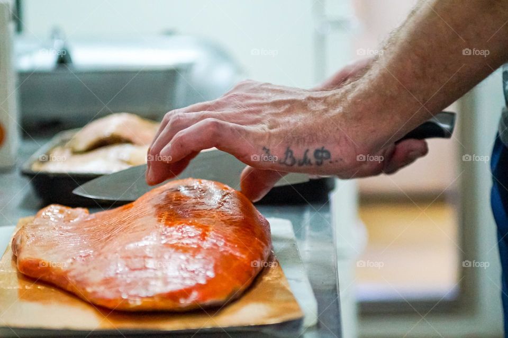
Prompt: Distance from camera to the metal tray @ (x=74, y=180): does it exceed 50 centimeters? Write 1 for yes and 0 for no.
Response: 1

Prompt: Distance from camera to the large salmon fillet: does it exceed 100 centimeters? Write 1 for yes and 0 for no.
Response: 0

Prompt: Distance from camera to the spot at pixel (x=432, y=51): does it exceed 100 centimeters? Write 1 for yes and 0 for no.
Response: 0

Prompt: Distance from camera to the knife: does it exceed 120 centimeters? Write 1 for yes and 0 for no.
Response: 0

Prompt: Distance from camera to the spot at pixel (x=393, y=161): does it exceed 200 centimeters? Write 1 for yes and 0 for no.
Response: 0

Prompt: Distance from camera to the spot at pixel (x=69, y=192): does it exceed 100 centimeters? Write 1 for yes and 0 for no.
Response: 0

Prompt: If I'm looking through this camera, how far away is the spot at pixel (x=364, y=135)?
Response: About 63.0 centimeters

